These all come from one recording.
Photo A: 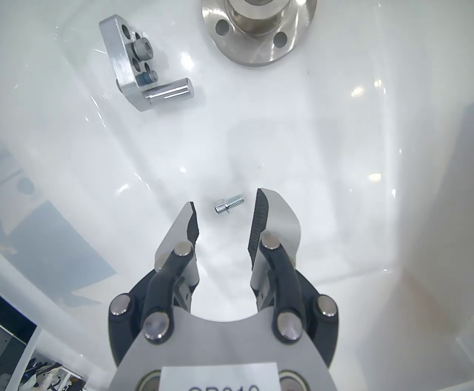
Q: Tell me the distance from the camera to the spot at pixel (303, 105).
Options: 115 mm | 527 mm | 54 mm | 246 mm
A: 115 mm
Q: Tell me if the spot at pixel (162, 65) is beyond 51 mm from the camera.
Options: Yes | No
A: Yes
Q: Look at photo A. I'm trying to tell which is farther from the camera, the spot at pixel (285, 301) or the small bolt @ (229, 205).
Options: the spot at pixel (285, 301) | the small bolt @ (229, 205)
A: the small bolt @ (229, 205)
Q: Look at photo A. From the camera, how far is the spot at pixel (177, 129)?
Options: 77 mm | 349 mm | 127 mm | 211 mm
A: 127 mm
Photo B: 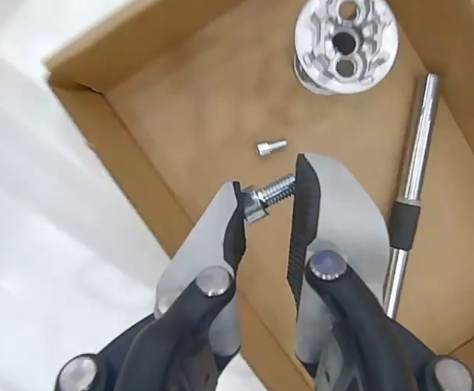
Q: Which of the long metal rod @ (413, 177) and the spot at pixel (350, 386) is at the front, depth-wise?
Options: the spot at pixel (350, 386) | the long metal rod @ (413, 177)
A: the spot at pixel (350, 386)
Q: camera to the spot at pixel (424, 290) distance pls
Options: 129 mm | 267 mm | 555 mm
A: 267 mm
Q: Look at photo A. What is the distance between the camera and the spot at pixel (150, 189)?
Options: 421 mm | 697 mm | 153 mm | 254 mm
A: 153 mm
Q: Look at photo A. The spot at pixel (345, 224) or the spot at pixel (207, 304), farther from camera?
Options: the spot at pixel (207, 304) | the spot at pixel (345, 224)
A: the spot at pixel (207, 304)
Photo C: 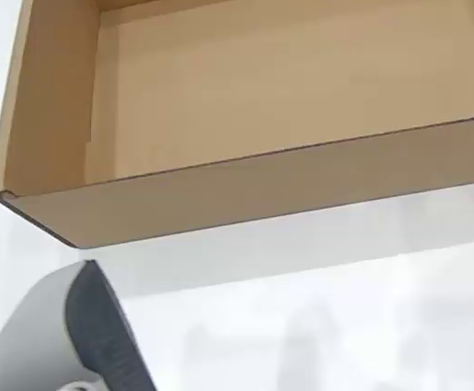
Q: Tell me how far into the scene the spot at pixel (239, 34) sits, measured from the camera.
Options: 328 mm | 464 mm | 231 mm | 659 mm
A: 328 mm
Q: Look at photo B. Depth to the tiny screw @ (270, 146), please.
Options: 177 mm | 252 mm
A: 252 mm
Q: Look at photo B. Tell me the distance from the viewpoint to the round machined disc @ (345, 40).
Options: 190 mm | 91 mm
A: 190 mm
